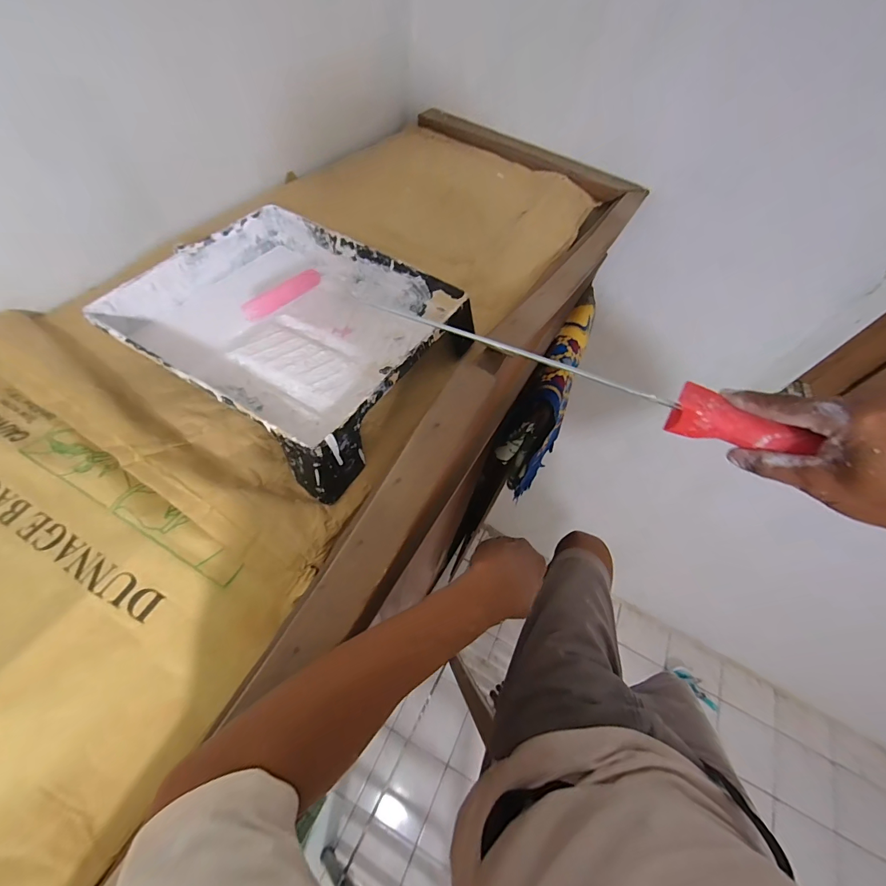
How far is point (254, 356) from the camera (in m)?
0.45
